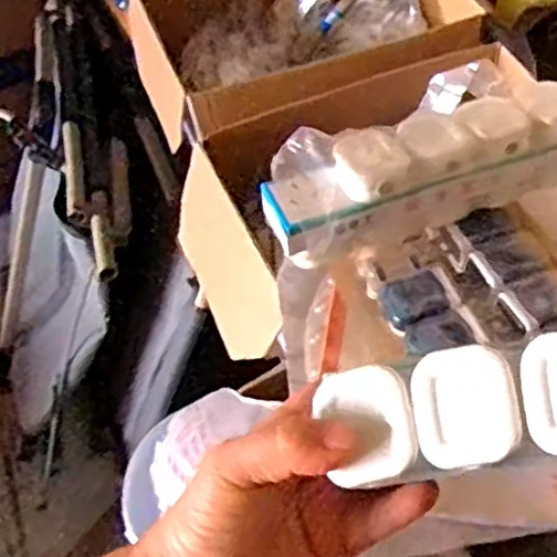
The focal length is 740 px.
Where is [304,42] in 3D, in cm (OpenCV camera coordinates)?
(3.3, -27.0, 83.9)

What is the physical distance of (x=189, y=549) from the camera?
0.985ft

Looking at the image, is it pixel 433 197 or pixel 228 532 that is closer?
pixel 228 532

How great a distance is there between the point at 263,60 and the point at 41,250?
26.29 inches

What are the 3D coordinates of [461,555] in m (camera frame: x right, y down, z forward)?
(0.110, 0.164, 0.435)

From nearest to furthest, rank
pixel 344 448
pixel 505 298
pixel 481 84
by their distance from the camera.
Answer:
pixel 344 448, pixel 505 298, pixel 481 84

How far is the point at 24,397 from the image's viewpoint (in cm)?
141.3

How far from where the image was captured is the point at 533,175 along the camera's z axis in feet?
1.560

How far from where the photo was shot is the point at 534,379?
0.273 m

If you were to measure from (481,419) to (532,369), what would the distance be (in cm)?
2.7

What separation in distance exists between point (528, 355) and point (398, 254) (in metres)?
0.247

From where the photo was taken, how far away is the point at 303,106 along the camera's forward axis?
2.224 feet

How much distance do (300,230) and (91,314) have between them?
2.697 ft

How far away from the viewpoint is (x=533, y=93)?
0.475 meters

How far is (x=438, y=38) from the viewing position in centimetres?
70.6

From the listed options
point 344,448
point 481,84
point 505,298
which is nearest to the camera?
point 344,448

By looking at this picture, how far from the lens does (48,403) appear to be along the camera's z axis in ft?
4.425

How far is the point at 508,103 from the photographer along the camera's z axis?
472 millimetres

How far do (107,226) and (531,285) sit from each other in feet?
2.266

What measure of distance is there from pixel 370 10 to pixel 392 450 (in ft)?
2.126

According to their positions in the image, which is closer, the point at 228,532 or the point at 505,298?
the point at 228,532

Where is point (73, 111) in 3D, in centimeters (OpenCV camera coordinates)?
(-31.1, -26.1, 119.0)
